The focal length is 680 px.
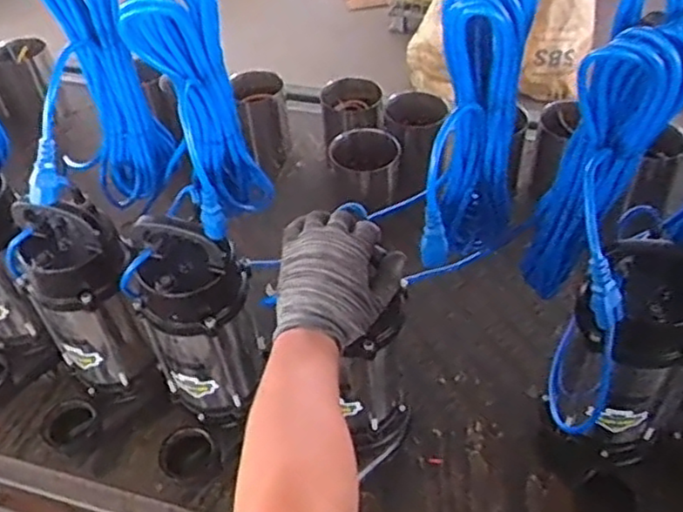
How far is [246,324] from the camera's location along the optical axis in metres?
0.878

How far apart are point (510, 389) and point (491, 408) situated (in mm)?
50

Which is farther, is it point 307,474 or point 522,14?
point 522,14

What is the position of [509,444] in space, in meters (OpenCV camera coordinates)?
(0.235, 0.263, 0.969)

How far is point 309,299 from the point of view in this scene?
68.2cm

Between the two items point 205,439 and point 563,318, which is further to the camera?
point 563,318

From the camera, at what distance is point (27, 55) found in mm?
1512

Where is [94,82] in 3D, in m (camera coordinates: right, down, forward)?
(-0.275, -0.194, 0.755)

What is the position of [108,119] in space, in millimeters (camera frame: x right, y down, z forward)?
(-274, -160, 796)

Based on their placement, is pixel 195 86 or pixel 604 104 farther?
pixel 195 86

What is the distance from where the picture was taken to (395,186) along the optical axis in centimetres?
123.3

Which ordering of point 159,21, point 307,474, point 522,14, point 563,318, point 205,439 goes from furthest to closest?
1. point 563,318
2. point 205,439
3. point 159,21
4. point 522,14
5. point 307,474

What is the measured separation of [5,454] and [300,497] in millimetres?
761

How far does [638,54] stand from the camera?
506mm

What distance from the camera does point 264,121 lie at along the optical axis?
1403 mm

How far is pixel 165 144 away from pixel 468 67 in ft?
1.377

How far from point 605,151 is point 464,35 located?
0.159m

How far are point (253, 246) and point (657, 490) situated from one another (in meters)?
0.778

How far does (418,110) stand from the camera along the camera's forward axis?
128.9 cm

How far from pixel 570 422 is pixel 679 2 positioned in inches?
20.01

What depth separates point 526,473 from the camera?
94.2 cm

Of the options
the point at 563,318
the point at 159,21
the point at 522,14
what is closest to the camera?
the point at 522,14

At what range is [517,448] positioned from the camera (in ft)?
3.157
